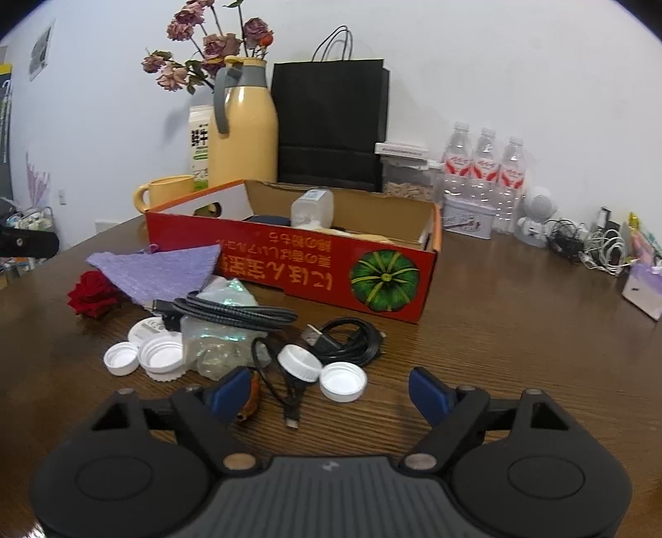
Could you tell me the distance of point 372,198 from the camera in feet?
1.45

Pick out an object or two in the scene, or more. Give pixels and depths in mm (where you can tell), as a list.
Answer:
- white cap (344, 381): 192 mm
- braided cable (232, 315)
- clear bag (215, 344)

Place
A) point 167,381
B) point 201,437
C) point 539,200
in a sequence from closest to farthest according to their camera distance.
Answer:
point 201,437, point 167,381, point 539,200

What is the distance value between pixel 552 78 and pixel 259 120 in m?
0.66

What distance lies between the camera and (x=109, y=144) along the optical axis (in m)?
0.86

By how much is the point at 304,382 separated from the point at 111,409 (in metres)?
0.13

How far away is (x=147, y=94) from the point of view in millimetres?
730

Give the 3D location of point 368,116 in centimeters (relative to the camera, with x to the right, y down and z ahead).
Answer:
(7.1, -35.1, 51.6)

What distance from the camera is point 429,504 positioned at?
0.04 meters

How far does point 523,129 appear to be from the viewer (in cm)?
51.3

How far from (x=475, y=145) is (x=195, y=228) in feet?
1.96

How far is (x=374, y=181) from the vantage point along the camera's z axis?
1.887ft

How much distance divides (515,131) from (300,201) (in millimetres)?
531

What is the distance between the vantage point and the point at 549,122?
0.48 m

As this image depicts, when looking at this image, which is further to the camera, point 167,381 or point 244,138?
point 244,138

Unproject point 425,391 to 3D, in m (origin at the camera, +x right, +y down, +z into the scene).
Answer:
(0.038, 0.038, 0.117)

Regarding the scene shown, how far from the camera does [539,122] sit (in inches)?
19.25

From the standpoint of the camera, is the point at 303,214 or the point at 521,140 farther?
the point at 521,140
